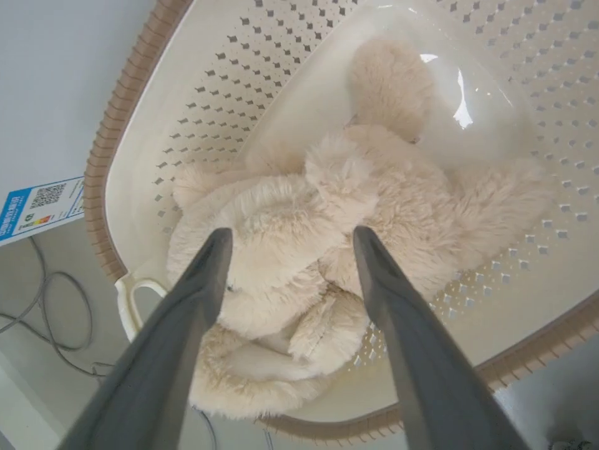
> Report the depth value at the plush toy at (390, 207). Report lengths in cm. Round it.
17 cm
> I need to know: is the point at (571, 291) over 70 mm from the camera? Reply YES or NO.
YES
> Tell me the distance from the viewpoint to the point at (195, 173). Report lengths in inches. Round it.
10 in
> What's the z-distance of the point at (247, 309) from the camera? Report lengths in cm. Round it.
18 cm
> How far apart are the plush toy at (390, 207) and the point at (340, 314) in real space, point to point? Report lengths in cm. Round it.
7 cm
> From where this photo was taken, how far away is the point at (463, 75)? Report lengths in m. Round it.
0.23 m
